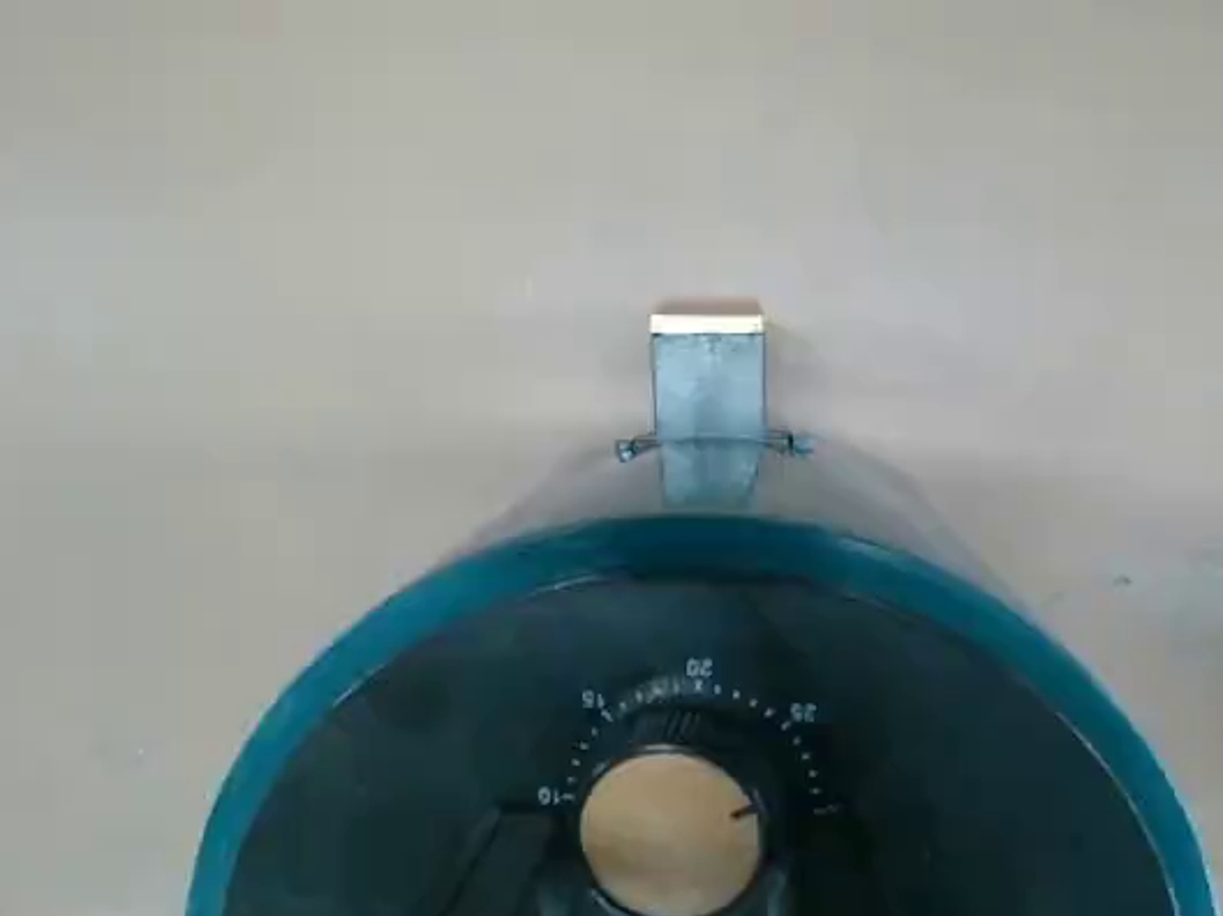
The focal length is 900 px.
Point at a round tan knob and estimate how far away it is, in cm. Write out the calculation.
Pixel: (666, 826)
Opposite edges: (589, 863), (754, 808)
Apparent size = sqrt((754 - 589)^2 + (863 - 808)^2) = 174 px
Real size ≈ 2.9 cm
Depth = focal length * real size / apparent size = 900 * 2.9 / 174 = 15.0 cm
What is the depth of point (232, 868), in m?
0.17
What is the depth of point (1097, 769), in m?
0.16
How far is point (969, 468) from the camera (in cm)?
41.6
